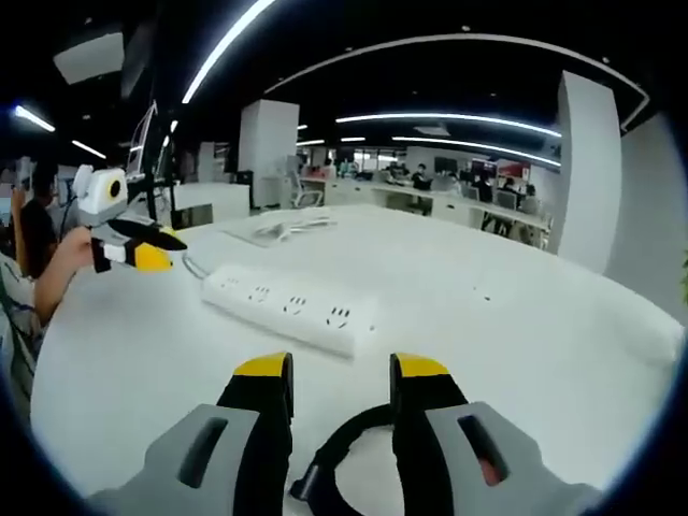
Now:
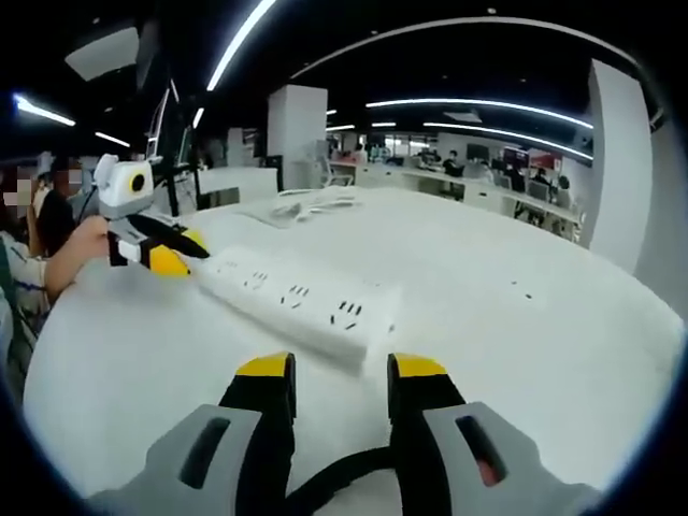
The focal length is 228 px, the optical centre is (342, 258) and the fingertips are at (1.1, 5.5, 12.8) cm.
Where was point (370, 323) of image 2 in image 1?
[356, 323]
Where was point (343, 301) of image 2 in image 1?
[334, 307]
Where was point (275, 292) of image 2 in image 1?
[276, 303]
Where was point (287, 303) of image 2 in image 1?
[289, 311]
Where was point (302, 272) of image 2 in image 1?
[292, 283]
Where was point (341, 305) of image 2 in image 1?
[333, 310]
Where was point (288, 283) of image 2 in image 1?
[286, 294]
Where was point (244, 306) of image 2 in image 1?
[243, 314]
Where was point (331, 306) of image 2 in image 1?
[325, 312]
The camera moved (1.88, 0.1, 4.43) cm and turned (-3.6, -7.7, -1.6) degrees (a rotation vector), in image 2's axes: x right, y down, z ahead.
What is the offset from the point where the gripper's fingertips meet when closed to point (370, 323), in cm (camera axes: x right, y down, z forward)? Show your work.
In image 1: (356, 323)
Lens distortion: small
With the camera's turn undone = (356, 323) rotated by (3.6, 7.7, 1.6) degrees = (385, 309)
Parallax in x = 385 − 370 = 15 px
Pixels from centre = 385 − 342 = 43 px
Depth = (focal length × move right − pixels from centre × move ahead) / parallax = (228 × 1.88 − 43 × 4.43) / 15 = (428.64 − 190.49) / 15 = 238.15 / 15 = 15.9 cm
Right of the camera ≈ 2.0 cm
Down from the camera ≈ 4.7 cm
Offset = (right, down, depth) − fingertips = (2.0, 4.7, 15.9) − (1.1, 5.5, 12.8) = (0.9, -0.8, 3.1) cm
Between the fingers? no
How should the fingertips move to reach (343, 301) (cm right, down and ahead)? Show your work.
In image 1: (334, 307)
Lens distortion: small
With the camera's turn undone = (334, 307) rotated by (3.6, 7.7, 1.6) degrees = (363, 293)
Parallax in x = 363 − 343 = 20 px
Pixels from centre = 363 − 342 = 21 px
Depth = (focal length × move right − pixels from centre × move ahead) / parallax = (228 × 1.88 − 21 × 4.43) / 20 = (428.64 − 93.03) / 20 = 335.61 / 20 = 16.8 cm
Right of the camera = (x − centre x) × depth / focal length = (343 − 342) × 16.8 / 228 = 0.1 cm
Down from the camera = (y − centre y) × depth / focal length = (301 − 258) × 16.8 / 228 = 3.2 cm
Offset = (right, down, depth) − fingertips = (0.1, 3.2, 16.8) − (1.1, 5.5, 12.8) = (-1.0, -2.3, 4.0) cm
Between the fingers? no
